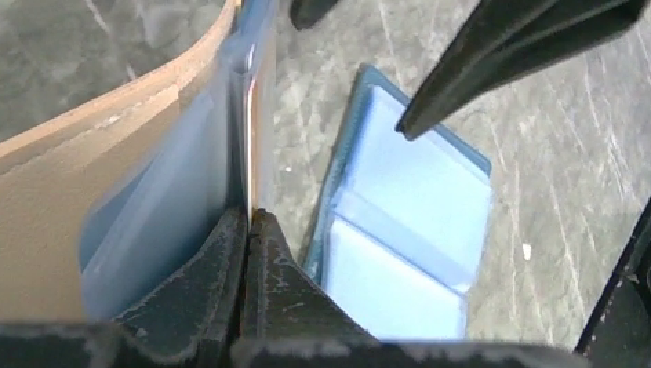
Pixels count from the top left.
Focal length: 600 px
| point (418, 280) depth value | 11.5 inches |
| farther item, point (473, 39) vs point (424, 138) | point (424, 138) |
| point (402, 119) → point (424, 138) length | 4.8 inches |
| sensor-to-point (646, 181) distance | 20.2 inches |
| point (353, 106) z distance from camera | 11.5 inches |
